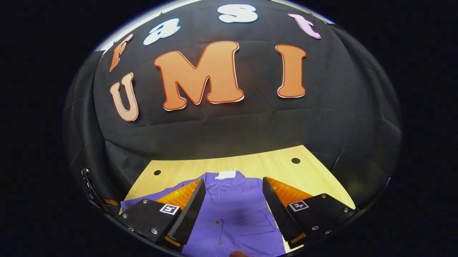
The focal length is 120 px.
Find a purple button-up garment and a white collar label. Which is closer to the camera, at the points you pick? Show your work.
Purple button-up garment: pixel (234, 210), depth ≈ 32.8 cm
White collar label: pixel (225, 175), depth ≈ 53.4 cm
Depths: 32.8 < 53.4
Closer: purple button-up garment
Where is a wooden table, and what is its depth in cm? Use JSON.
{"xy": [250, 164], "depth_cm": 60.6}
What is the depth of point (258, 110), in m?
0.50
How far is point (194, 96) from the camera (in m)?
0.43
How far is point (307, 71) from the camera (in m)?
0.37
